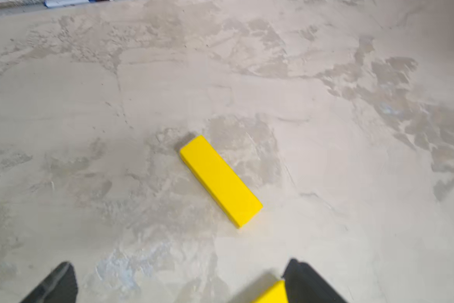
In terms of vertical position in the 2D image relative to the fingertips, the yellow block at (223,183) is further up.
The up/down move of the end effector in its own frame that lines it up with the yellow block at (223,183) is 71 millimetres down.
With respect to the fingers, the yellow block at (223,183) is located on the right.
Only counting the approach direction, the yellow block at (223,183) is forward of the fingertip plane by 141 millimetres.
